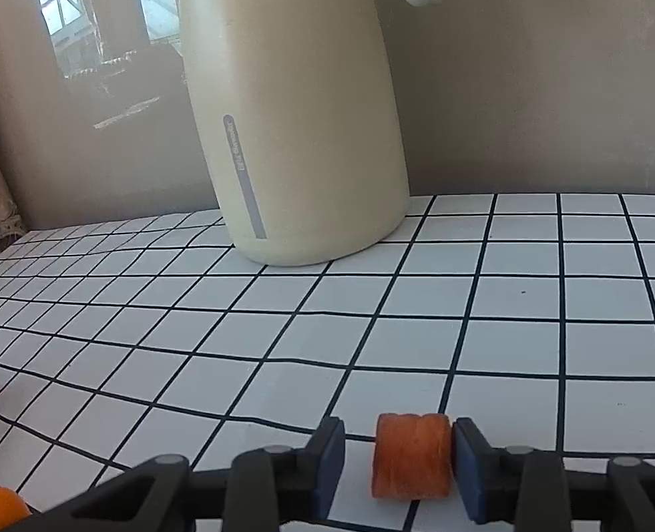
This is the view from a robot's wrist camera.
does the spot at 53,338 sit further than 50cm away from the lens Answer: No
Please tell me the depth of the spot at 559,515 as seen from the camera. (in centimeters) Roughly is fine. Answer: 6cm
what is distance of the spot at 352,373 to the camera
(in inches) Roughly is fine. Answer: 9in
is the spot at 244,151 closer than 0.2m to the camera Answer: No
